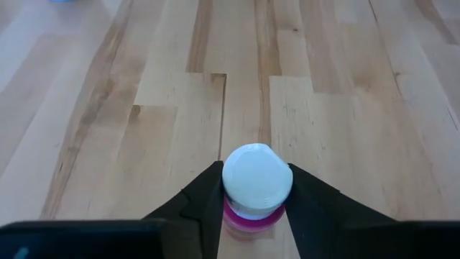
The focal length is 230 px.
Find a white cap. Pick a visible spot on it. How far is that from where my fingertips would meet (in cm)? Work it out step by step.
Where the fingertips would meet: pixel (253, 172), depth ≈ 11.0 cm
White cap: pixel (256, 172), depth ≈ 8.7 cm
Forward = object depth − fingertip depth = 8.7 − 11.0 = -2.3 cm
Right of the fingertips ≈ -0.1 cm
Down from the fingertips ≈ -0.4 cm
Distance = √(forward² + right² + down²) = √((-2.3)² + (-0.1)² + (-0.4)²) = 2.3 cm
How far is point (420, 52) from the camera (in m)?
0.26
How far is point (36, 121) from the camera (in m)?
0.21
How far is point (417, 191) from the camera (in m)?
0.18
